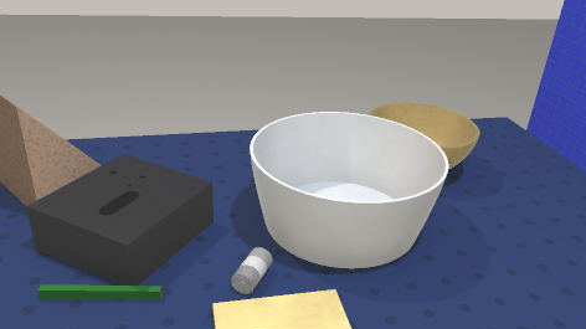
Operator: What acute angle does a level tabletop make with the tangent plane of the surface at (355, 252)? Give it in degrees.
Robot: approx. 76 deg
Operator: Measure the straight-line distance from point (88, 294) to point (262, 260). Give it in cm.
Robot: approx. 18 cm
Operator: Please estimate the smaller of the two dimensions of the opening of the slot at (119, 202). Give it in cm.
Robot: approx. 2 cm
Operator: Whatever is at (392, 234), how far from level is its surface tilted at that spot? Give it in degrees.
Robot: approx. 78 deg
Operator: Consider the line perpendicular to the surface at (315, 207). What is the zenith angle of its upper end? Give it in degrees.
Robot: approx. 82 deg
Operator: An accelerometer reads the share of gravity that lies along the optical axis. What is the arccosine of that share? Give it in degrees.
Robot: approx. 62 deg
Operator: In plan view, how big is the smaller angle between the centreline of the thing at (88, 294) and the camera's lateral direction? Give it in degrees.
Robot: approx. 2 deg
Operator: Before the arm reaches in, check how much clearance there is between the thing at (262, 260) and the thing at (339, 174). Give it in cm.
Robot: approx. 3 cm
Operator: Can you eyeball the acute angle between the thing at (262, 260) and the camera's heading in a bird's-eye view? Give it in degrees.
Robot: approx. 20 deg
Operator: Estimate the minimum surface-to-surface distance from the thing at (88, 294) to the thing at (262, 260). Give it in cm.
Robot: approx. 7 cm
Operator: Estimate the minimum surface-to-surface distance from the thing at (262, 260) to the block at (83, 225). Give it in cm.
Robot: approx. 8 cm
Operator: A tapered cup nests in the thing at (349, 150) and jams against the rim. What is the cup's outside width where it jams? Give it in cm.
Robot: approx. 23 cm
